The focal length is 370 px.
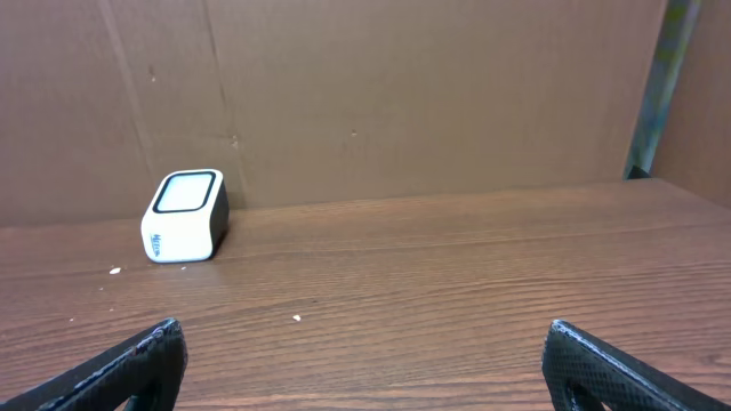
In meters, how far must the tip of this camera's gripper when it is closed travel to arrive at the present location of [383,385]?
0.236

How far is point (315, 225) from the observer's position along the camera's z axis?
0.564m

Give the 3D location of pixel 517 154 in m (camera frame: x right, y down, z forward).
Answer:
(0.265, -0.083, 0.628)

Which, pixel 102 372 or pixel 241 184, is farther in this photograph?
pixel 241 184

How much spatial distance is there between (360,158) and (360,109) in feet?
0.264

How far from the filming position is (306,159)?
61.5 cm

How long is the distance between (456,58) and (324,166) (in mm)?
266

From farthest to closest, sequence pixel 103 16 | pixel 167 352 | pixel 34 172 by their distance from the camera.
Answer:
pixel 34 172 → pixel 103 16 → pixel 167 352

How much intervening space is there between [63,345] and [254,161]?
34.7 cm

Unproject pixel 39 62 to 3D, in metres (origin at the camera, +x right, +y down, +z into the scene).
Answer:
(-0.475, -0.209, 0.540)

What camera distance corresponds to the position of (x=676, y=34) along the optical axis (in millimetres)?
581

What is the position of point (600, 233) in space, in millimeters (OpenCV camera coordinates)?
(321, 40, 495)

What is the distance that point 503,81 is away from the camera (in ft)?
1.901

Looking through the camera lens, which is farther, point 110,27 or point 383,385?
point 110,27

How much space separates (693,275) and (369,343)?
1.201ft

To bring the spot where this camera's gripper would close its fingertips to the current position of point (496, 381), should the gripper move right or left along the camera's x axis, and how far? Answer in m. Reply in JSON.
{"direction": "right", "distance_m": 0.108}

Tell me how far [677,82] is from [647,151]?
4.64 inches

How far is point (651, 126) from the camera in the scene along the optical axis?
2.091 feet

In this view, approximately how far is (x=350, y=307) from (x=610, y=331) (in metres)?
0.247

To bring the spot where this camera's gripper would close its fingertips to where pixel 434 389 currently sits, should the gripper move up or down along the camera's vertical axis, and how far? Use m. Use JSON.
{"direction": "down", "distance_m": 0.113}

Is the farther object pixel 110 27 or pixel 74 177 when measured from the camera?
pixel 74 177

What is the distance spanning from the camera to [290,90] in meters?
0.571

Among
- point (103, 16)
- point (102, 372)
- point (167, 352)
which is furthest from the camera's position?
point (103, 16)

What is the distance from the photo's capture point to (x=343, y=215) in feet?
1.943

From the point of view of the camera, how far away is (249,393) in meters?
0.300

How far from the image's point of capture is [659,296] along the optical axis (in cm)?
37.6

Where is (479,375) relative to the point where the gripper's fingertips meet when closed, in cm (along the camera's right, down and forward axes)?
(9.7, 10.6, 20.8)
